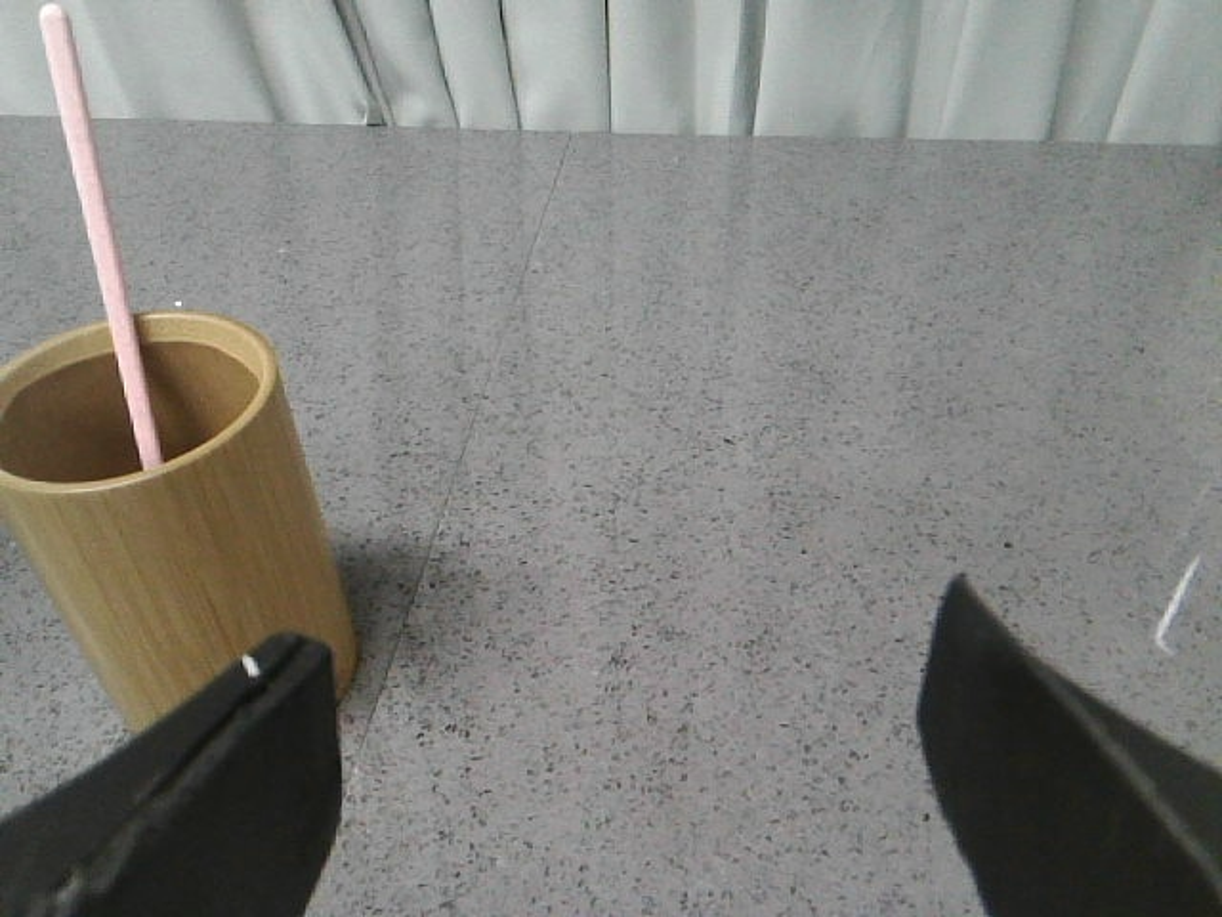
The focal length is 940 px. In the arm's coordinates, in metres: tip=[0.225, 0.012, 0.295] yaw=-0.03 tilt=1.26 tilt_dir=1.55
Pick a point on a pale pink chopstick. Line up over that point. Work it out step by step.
Pale pink chopstick: at (69, 113)
Going straight down, the gripper lands: below the image
Gap right in the image ≈ -0.156 m
Gap up in the image ≈ 0.199 m
Image right, in the arm's axes = (cos(yaw), sin(yaw)) = (cos(-0.03), sin(-0.03)) = (1.000, -0.030)
Image up, in the arm's axes = (-sin(yaw), cos(yaw)) = (0.030, 1.000)
Move = gap right * image right + gap up * image up = -0.156 * (1.000, -0.030) + 0.199 * (0.030, 1.000) = (-0.150, 0.204) m
Target = tip + move = (0.225, 0.012) + (-0.150, 0.204) = (0.075, 0.216) m
Distance to move = sqrt((-0.150)^2 + 0.204^2) = 0.253 m
Lined up already (within 0.02 m)? 0.253 >= 0.02, so no
